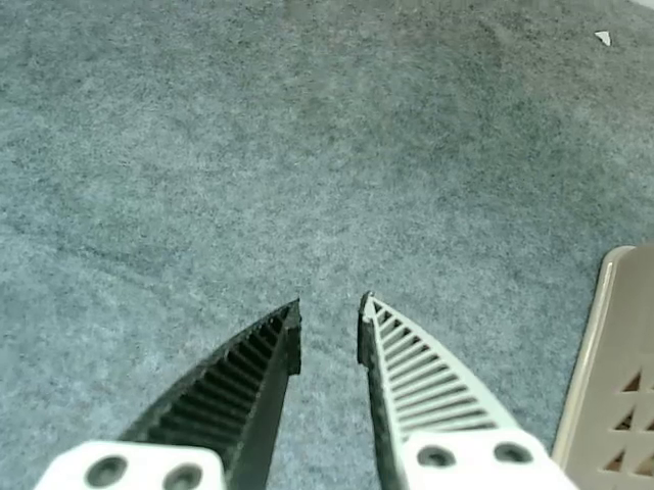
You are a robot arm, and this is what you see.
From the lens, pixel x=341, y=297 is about 21.1 cm away.
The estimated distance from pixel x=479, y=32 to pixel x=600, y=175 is 11.1 cm.
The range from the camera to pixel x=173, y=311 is 19.9 cm.
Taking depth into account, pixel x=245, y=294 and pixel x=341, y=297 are 4.3 cm apart.
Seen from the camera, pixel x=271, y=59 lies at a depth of 25.3 cm.
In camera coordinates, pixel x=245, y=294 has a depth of 20.6 cm.
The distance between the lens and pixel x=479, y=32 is 28.2 cm.
